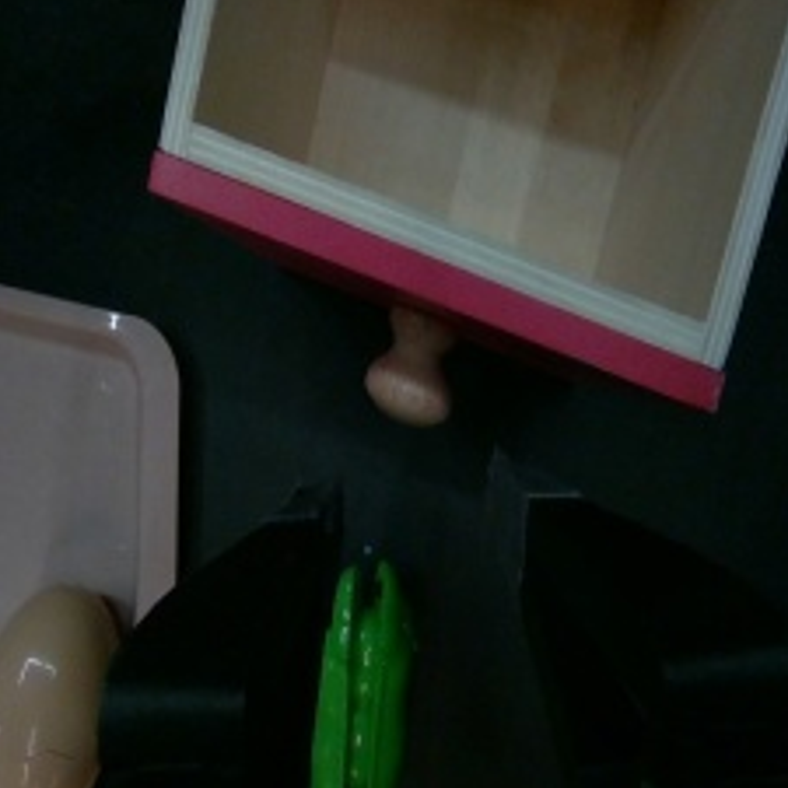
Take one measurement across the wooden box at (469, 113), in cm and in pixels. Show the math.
Real size ≈ 13.6 cm
Endpoints: (183, 35), (767, 195)
Size in the image = sqrt((767 - 183)^2 + (195 - 35)^2) = 606 px
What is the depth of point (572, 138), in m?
0.214
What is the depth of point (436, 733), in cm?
21.7
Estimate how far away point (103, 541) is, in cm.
21.8
